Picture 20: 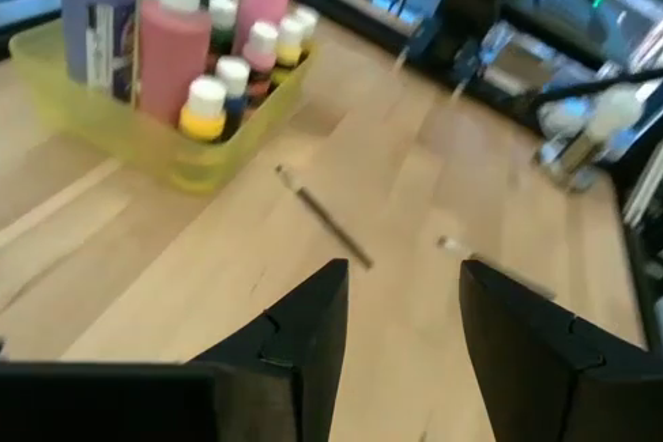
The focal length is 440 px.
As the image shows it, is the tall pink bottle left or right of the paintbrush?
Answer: left
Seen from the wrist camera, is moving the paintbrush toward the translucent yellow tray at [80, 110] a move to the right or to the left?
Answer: left
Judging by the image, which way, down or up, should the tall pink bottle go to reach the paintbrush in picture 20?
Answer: down
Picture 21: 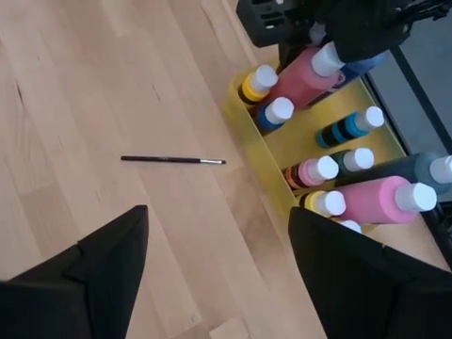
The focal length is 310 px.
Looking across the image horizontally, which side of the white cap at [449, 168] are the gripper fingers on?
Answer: left
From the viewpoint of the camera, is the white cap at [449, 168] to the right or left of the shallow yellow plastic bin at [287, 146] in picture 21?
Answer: right
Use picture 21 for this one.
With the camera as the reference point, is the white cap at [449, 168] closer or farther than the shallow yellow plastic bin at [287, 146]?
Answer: closer
